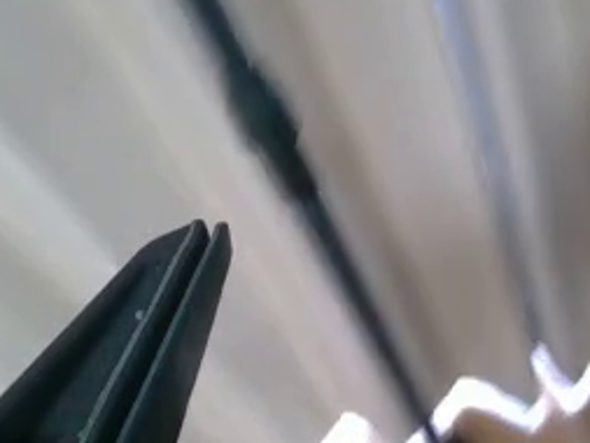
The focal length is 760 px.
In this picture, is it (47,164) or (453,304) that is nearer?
(47,164)

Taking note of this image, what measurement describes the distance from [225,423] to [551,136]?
595mm

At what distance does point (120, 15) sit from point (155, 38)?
0.030 m

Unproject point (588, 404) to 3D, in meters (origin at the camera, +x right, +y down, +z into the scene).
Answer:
(0.458, 0.285, 1.108)

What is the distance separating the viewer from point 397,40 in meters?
0.660

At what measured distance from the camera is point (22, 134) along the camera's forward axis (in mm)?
664

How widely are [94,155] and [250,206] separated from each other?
15.0 centimetres

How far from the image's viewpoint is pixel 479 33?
26.15 inches

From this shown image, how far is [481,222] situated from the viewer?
83.6 cm

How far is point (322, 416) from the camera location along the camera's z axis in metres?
1.090

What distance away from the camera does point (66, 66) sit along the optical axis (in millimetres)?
632

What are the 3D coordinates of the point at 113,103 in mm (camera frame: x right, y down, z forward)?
(-142, -95, 665)

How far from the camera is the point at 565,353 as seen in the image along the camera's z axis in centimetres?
106.8

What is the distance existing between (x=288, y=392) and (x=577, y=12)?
61.5 centimetres

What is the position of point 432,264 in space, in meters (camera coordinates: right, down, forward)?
(0.162, 0.049, 0.872)

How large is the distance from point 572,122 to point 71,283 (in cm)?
53.5

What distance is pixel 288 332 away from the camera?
93.0 centimetres

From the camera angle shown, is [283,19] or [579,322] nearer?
[283,19]

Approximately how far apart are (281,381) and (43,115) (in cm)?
48.4

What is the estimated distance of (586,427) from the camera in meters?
1.088
